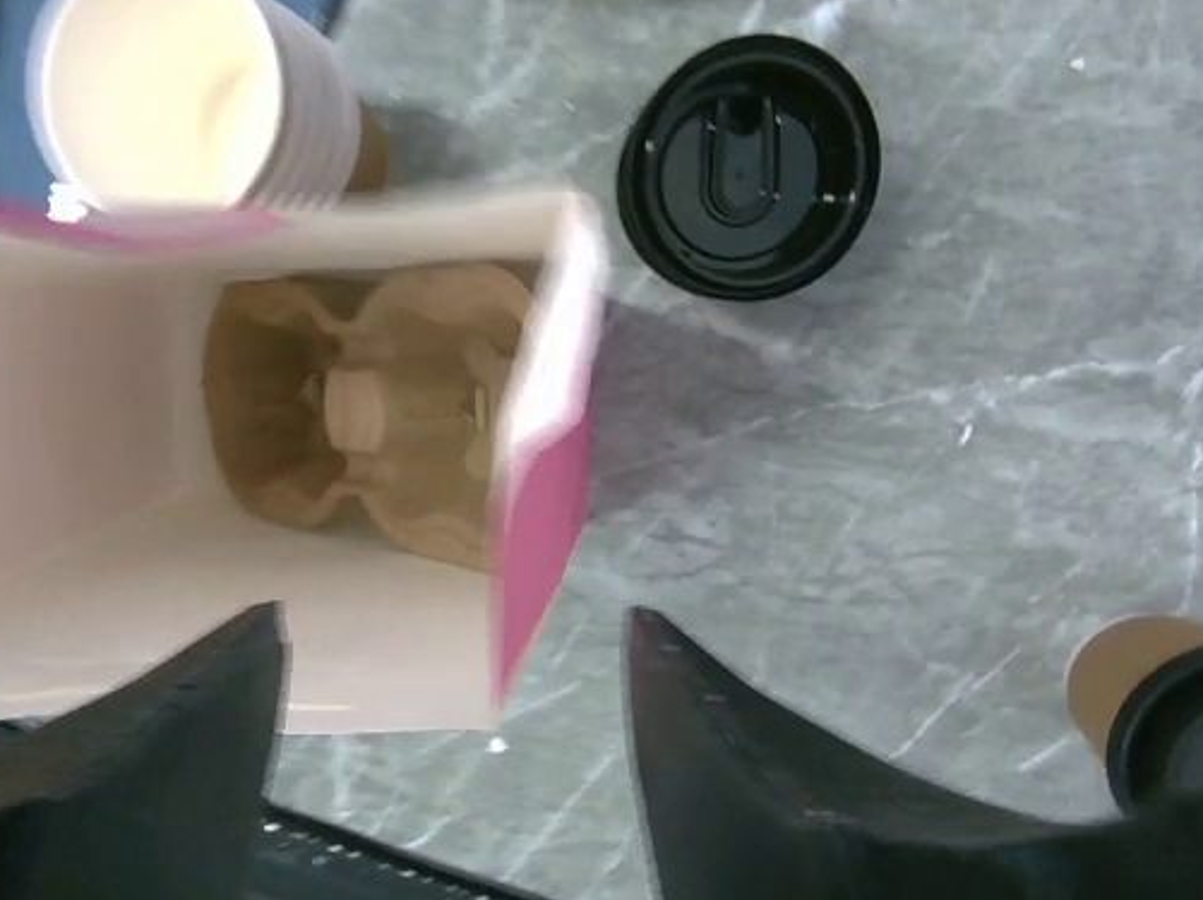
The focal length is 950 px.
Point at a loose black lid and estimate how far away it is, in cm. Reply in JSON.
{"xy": [750, 164], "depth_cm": 34.6}
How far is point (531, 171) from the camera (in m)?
0.432
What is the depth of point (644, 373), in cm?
43.5
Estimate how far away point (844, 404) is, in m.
0.418
